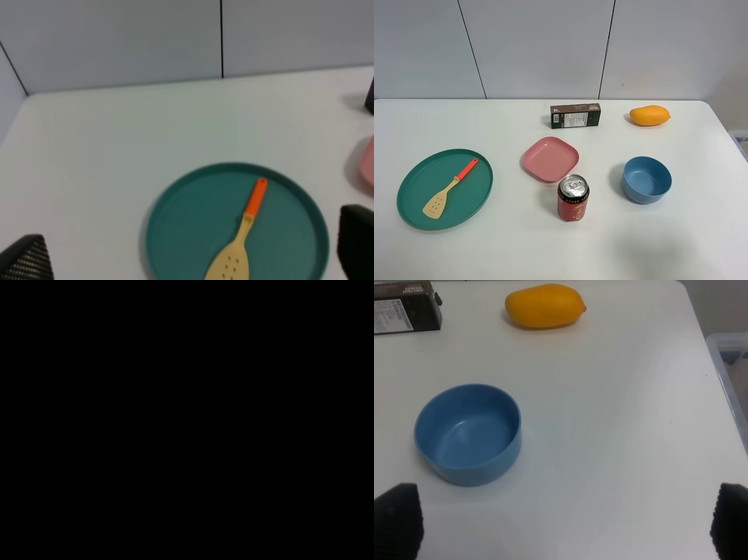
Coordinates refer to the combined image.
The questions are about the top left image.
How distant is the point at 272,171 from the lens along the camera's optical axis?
52.8cm

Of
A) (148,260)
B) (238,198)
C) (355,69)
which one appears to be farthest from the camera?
(355,69)

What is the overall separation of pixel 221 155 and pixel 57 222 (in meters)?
0.273

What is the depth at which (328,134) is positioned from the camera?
0.621m

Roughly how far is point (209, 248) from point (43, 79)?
0.490 metres

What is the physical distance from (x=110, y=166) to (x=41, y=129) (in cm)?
18.6

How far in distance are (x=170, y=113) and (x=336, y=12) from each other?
14.10 inches

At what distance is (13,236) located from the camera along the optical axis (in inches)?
19.65

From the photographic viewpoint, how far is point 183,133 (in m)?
0.647

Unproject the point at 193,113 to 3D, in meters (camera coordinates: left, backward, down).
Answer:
(-0.013, -0.691, -0.047)

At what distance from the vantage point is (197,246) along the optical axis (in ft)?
1.519

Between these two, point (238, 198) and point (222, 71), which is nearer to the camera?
point (238, 198)

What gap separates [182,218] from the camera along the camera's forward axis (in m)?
0.497

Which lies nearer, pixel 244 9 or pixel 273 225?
pixel 273 225

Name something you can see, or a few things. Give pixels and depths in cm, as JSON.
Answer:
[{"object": "plate", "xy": [174, 222], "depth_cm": 49.3}]

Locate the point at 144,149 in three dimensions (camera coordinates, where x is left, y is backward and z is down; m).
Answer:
(0.073, -0.620, 0.020)

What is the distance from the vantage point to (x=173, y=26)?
2.175 feet

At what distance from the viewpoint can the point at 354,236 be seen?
0.105 metres
